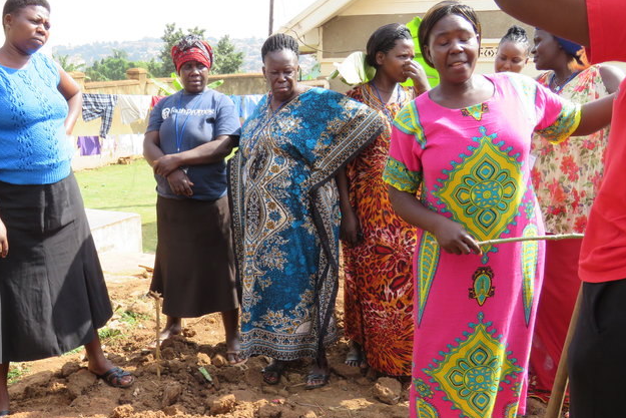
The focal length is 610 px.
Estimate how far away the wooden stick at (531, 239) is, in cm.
190.9
